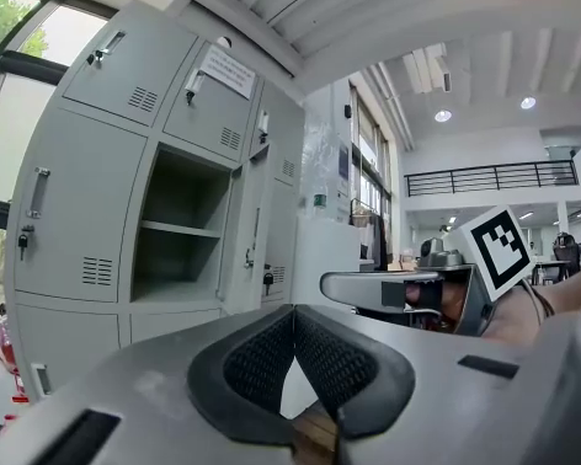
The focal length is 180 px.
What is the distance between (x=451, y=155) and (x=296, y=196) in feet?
22.287

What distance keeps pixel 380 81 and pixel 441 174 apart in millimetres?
3528

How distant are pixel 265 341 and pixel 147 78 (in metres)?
0.654

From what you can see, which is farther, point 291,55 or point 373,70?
point 373,70

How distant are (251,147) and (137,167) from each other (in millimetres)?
383

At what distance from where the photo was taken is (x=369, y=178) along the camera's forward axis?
379.0 cm

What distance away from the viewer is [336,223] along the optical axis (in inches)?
35.67

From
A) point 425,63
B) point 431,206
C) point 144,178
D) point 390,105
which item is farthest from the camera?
point 431,206

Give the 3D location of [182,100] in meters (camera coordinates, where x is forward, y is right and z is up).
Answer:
(0.418, -0.318, 0.383)

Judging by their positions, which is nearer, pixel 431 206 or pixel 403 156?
pixel 431 206

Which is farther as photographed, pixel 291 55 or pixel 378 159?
pixel 378 159

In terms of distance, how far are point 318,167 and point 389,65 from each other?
4773 mm

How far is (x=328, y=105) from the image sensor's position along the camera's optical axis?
1920 millimetres

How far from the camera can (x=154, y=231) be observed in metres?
0.700

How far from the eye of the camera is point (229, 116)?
0.540 metres

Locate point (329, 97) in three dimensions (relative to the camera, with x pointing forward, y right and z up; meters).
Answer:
(1.946, 0.493, 1.673)

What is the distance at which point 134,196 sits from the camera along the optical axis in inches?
14.28

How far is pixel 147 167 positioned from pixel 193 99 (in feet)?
0.865

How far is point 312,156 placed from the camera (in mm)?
977

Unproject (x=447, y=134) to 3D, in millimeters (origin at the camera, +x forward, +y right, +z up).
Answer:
(4586, 5258, 3131)

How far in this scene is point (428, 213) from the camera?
5.112 m

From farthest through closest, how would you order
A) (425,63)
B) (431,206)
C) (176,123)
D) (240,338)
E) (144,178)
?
1. (431,206)
2. (425,63)
3. (176,123)
4. (144,178)
5. (240,338)

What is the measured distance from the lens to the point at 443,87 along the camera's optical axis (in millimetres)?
3055
